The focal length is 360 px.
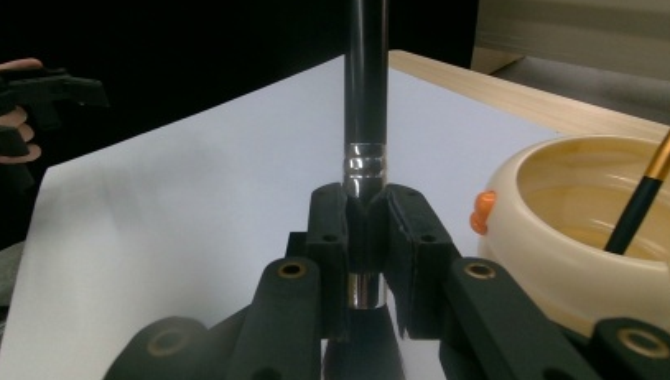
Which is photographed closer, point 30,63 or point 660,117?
point 30,63

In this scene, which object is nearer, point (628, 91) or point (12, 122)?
point (12, 122)

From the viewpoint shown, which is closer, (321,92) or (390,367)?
(390,367)

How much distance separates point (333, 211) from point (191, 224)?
29.4 centimetres

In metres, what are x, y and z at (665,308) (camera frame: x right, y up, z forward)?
(0.109, -0.039, 0.118)

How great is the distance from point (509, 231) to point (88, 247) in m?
0.367

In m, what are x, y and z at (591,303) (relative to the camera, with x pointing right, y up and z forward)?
(0.092, -0.041, 0.127)

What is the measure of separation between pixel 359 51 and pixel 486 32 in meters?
1.788

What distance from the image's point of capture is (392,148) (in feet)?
1.226

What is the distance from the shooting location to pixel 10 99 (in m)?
0.316

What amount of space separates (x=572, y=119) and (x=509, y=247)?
317mm

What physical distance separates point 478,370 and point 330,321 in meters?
0.029

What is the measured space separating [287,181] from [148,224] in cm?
14.3

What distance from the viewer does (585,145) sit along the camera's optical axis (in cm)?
17.9

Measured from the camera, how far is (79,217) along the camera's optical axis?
38.3 centimetres

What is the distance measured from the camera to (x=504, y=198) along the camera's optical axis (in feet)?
0.513

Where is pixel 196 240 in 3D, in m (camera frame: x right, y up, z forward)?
(-0.124, -0.046, 0.319)

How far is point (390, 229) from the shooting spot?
0.084m

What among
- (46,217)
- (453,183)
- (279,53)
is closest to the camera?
(453,183)

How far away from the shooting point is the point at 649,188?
15.6cm

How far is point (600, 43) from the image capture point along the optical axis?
48.79 inches

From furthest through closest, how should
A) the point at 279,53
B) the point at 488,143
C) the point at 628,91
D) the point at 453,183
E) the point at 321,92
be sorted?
the point at 628,91, the point at 279,53, the point at 321,92, the point at 488,143, the point at 453,183

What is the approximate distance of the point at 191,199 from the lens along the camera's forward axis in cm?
36.9
